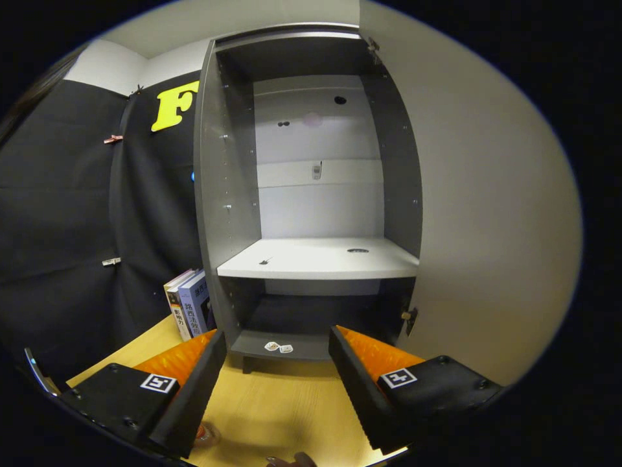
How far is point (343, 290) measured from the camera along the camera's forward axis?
591 mm

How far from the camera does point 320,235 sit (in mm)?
546

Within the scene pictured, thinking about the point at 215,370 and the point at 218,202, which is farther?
the point at 218,202

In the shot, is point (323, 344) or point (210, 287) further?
point (323, 344)

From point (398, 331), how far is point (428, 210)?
0.27 meters

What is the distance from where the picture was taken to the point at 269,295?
0.59 m

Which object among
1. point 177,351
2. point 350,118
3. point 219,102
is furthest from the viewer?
point 350,118

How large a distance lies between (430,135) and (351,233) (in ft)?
1.17

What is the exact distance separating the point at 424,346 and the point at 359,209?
1.302 ft

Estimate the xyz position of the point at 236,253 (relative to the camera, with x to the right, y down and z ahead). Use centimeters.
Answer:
(-14.6, 4.4, 38.5)

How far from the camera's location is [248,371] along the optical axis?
0.38 meters

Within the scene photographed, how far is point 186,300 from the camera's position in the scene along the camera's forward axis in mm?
402

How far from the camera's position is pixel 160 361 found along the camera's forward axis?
2.73 inches

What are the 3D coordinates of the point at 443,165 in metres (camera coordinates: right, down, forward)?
(0.177, -0.099, 0.216)

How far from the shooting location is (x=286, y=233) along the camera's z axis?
547mm

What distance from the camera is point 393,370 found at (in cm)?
7.9

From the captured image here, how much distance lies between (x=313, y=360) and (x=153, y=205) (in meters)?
0.87

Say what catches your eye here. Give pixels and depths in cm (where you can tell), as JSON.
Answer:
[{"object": "cabinet", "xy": [311, 194], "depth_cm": 53.0}, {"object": "shelf", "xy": [320, 258], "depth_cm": 36.1}, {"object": "door", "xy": [479, 214]}]
